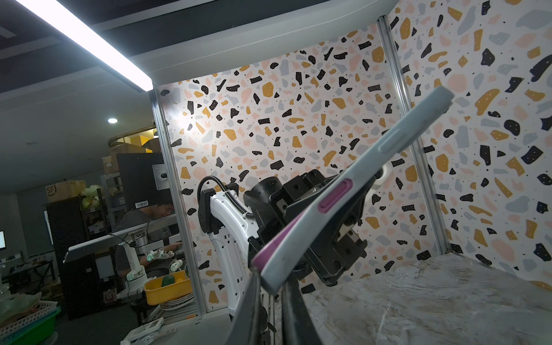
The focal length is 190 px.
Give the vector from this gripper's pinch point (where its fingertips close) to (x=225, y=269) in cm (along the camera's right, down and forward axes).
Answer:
(-11.5, 18.0, 38.9)

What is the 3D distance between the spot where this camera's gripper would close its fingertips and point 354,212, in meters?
0.12

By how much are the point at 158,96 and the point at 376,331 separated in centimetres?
107.4

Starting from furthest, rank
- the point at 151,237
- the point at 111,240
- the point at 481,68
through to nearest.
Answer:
the point at 151,237 > the point at 111,240 > the point at 481,68

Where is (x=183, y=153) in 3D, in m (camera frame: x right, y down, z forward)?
(-0.382, -0.069, 0.836)

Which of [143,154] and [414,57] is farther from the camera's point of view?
[143,154]

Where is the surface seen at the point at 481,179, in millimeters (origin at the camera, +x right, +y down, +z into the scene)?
(665, 27, 615)

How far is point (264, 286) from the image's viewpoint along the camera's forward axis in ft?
0.27

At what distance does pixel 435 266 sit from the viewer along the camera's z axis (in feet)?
2.26

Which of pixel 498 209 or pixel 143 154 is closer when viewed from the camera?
pixel 498 209

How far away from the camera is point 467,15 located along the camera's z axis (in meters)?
0.56

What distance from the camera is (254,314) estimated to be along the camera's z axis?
0.217ft

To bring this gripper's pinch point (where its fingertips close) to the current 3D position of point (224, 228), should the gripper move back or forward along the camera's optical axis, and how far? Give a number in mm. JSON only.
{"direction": "forward", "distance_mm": 409}

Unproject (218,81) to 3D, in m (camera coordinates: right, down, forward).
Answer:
(-0.244, -0.377, 0.876)

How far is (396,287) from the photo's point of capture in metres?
0.64

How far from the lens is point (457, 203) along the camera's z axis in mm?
710

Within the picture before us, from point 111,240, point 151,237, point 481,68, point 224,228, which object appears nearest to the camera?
point 224,228

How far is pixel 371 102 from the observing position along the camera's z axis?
2.799ft

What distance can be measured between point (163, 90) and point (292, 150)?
0.62 meters

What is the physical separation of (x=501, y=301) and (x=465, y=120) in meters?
0.48

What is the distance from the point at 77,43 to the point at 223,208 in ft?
1.80

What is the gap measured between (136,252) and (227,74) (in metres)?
1.15

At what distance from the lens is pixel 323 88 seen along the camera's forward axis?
2.857 ft

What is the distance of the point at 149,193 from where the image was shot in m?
0.86

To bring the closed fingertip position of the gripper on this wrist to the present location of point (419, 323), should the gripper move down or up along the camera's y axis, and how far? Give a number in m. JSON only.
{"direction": "down", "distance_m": 0.314}

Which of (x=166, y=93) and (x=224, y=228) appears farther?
(x=166, y=93)

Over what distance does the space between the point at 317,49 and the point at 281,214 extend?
897 mm
